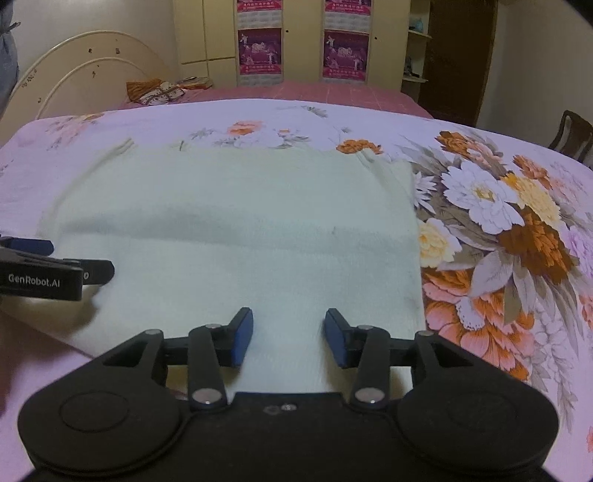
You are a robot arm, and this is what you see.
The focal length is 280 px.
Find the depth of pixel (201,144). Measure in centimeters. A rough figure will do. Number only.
34
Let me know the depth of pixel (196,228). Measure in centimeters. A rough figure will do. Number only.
21
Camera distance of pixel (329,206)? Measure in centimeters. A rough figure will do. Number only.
23
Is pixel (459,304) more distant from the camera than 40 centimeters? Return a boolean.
false
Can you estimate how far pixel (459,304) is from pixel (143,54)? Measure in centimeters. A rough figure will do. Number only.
235
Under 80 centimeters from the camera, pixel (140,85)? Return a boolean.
false
